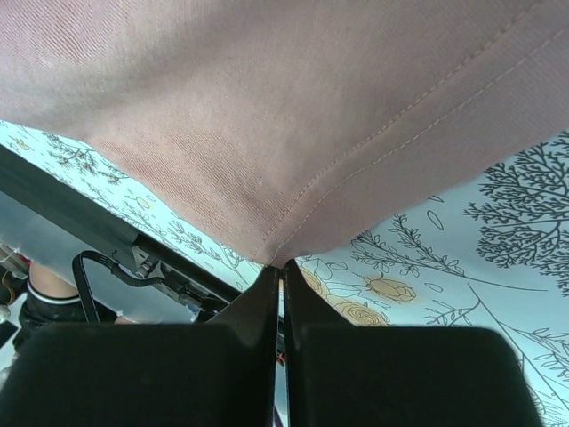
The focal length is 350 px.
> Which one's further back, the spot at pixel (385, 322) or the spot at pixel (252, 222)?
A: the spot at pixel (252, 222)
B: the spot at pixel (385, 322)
B
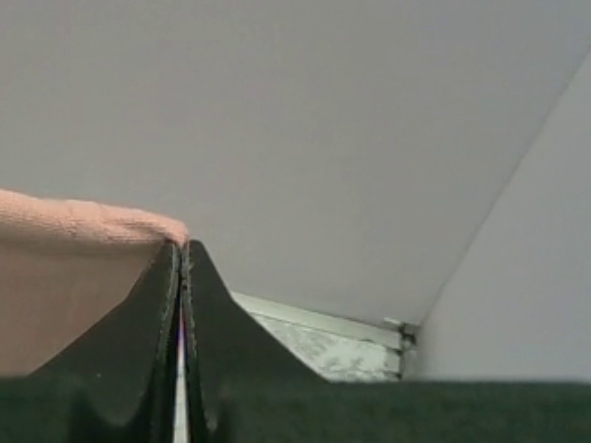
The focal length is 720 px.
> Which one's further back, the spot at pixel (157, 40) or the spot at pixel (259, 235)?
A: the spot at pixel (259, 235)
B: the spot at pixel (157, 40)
A
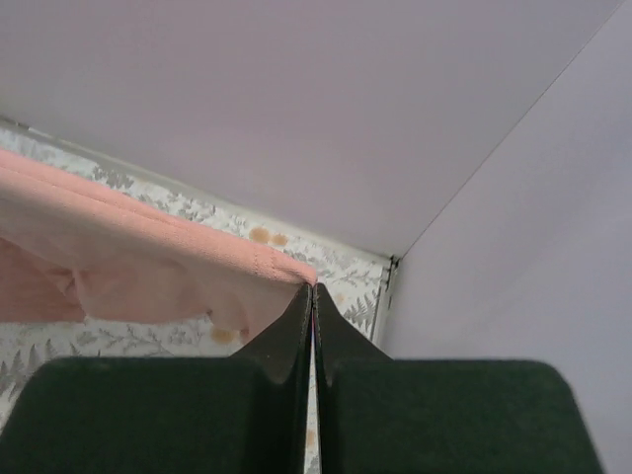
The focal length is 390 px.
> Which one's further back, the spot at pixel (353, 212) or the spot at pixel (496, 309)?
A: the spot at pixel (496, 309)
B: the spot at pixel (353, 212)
B
